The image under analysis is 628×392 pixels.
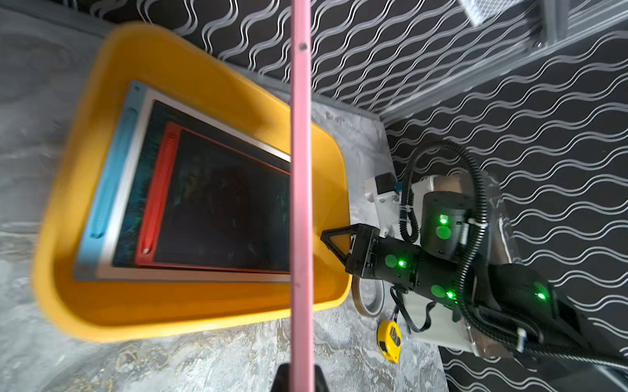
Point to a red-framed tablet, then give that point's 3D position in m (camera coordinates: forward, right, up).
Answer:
[216, 203], at (0.318, -0.122, -0.008)

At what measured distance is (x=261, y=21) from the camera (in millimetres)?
352

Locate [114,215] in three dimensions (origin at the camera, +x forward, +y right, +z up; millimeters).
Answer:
(240, -191, -17)

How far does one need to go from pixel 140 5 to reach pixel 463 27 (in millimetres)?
534

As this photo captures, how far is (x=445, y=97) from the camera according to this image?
696 millimetres

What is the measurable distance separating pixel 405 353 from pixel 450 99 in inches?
23.92

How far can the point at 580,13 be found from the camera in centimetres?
48.7

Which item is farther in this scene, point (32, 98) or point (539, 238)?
point (539, 238)

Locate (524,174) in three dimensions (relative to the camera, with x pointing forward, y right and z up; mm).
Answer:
(608, 483, 49)

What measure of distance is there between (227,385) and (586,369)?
377 millimetres

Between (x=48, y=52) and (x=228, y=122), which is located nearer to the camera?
(x=48, y=52)

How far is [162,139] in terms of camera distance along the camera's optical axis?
10.73 inches

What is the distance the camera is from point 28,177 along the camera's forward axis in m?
0.202

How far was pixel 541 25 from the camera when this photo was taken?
512 mm

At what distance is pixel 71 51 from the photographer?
22.1 cm

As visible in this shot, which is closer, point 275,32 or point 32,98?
point 32,98

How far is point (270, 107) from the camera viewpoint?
0.349 m

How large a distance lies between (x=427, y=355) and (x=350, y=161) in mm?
502
